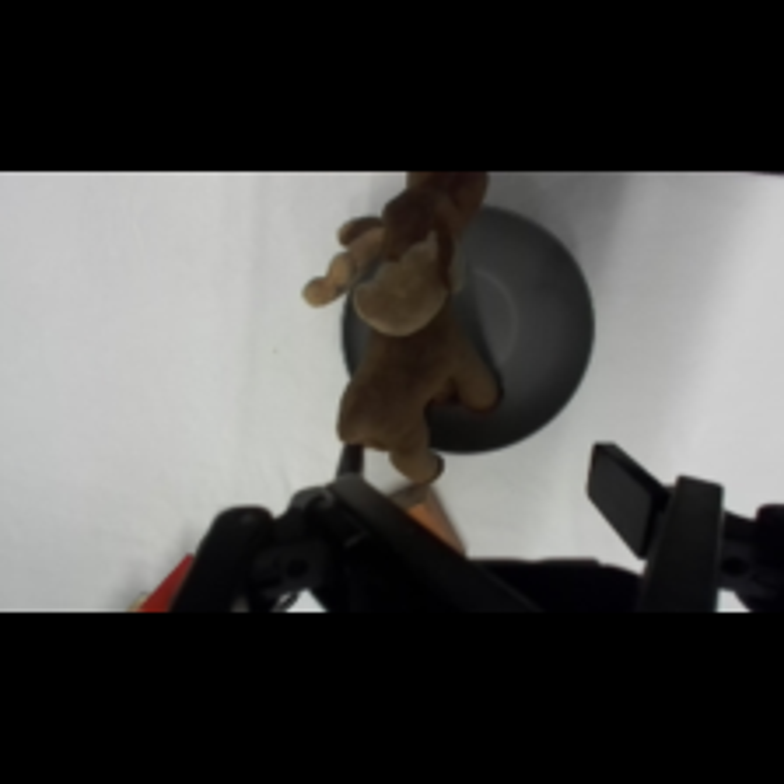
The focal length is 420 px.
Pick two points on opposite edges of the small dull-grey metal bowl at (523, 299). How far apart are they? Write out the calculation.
Real span ~ 15.6 cm
Edges: (497, 447), (540, 230)
Apparent span = sqrt((540 - 497)**2 + (447 - 230)**2) = 221 px
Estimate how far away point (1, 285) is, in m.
0.372
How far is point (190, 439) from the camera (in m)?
0.392
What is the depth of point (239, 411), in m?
0.382
